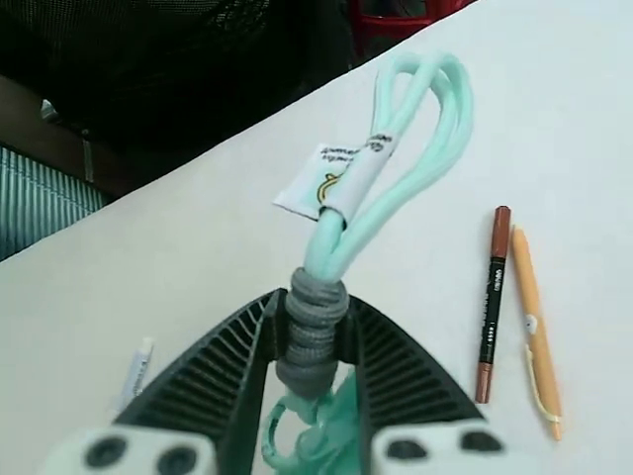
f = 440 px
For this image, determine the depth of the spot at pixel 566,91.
38 cm
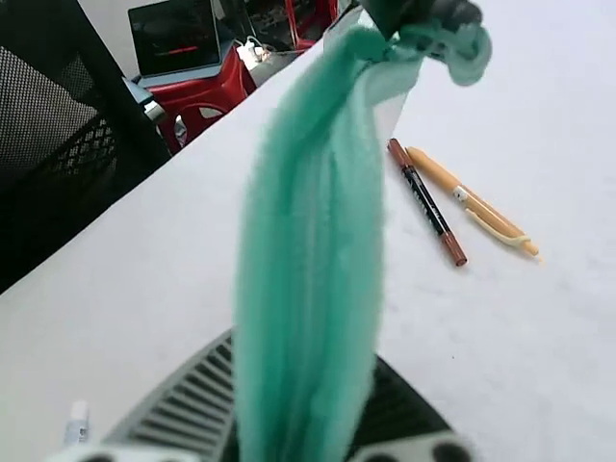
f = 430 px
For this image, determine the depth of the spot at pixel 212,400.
9 cm
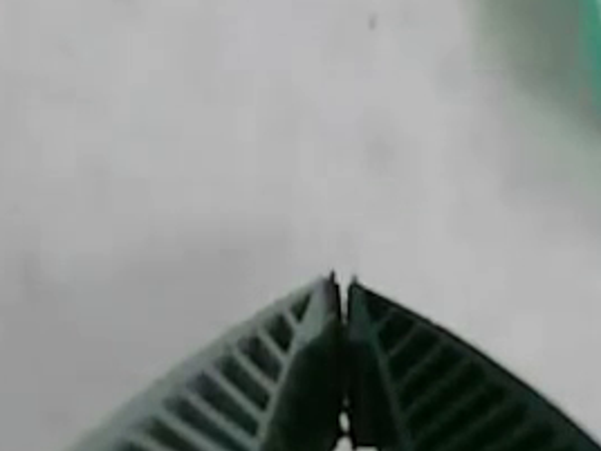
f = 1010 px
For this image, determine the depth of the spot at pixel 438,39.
19 cm
